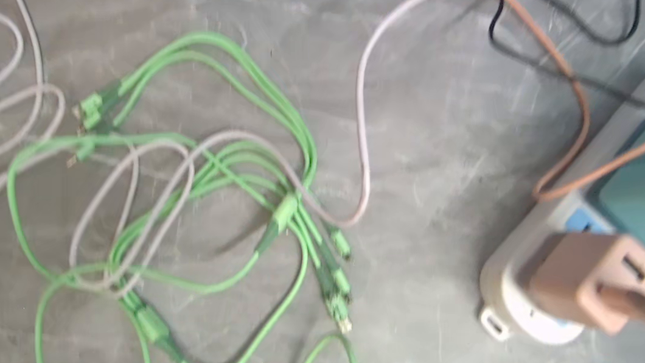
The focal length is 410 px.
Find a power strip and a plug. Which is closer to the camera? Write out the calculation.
Power strip: at (510, 313), depth ≈ 23.2 cm
Plug: at (591, 262), depth ≈ 19.1 cm
Comparison: 19.1 < 23.2
Closer: plug
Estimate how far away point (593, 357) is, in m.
0.25
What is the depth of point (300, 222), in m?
0.27
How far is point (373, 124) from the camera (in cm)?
28.2
